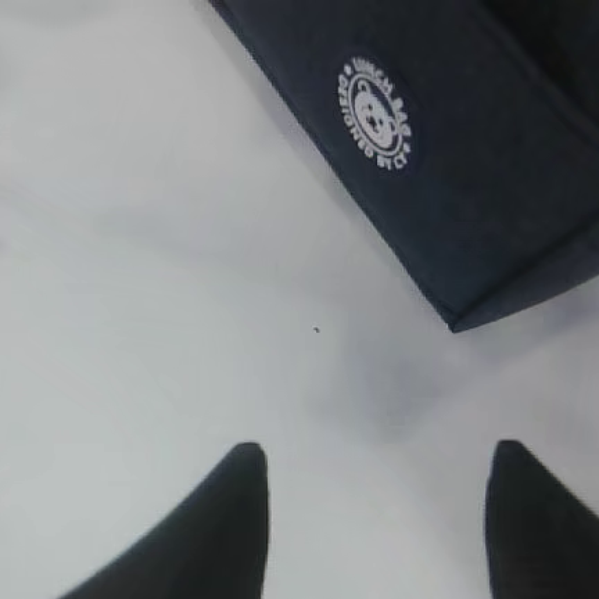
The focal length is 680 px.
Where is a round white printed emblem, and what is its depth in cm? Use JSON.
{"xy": [376, 114], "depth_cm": 19.3}
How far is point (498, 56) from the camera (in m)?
0.144
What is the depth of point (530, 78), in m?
0.142
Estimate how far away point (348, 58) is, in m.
0.188
